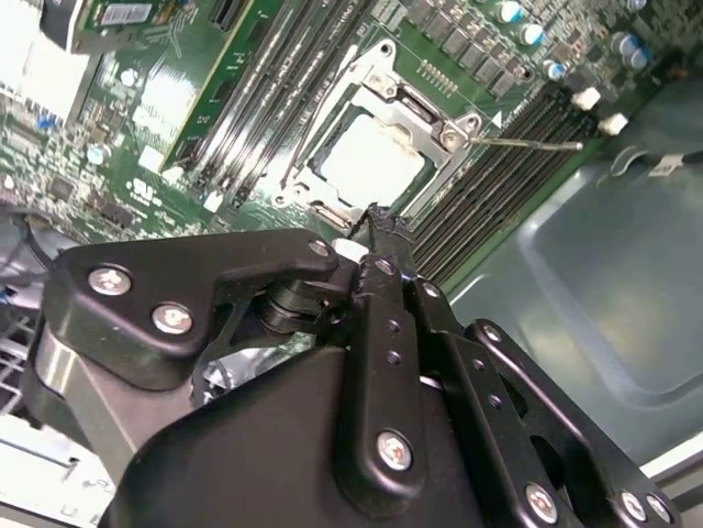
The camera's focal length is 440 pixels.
the spot at <564, 76> distance from lens ... 8.1 inches
more distant of the spot at <324, 384> / the thin locking lever seen at <532, 143> ... The thin locking lever seen at <532, 143>
